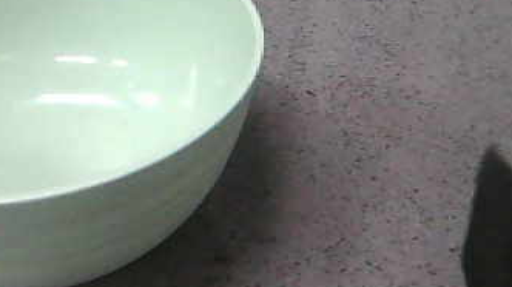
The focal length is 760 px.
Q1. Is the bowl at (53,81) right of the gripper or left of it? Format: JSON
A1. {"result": "left"}

